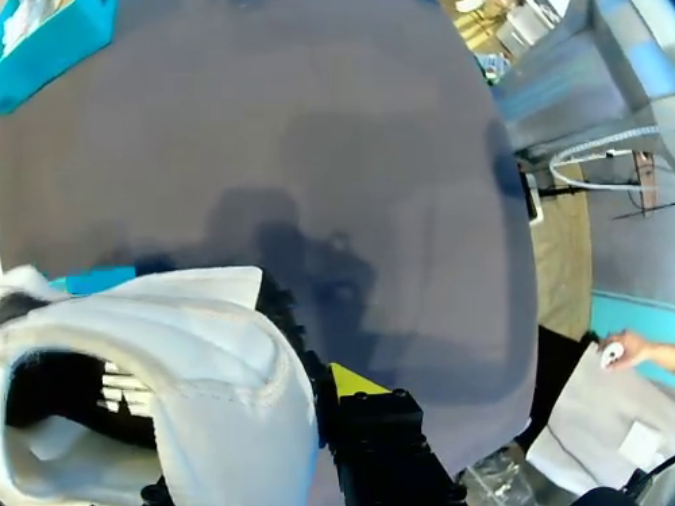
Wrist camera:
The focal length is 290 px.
**Question:** Which one's nearer, the spot at pixel (x=443, y=339) or the spot at pixel (x=537, y=196)? Answer in a sentence.
**Answer:** Between the spot at pixel (x=443, y=339) and the spot at pixel (x=537, y=196), the one more in the foreground is the spot at pixel (x=443, y=339).

**Question:** Which one's nearer, the spot at pixel (x=110, y=258) or the spot at pixel (x=358, y=16)? Answer in a sentence.
**Answer:** Between the spot at pixel (x=110, y=258) and the spot at pixel (x=358, y=16), the one more in the foreground is the spot at pixel (x=110, y=258).

**Question:** Along the viewing direction, how far away is the spot at pixel (x=159, y=200)? Answer in a sentence.
**Answer:** The spot at pixel (x=159, y=200) has a depth from the camera of 31.6 cm.

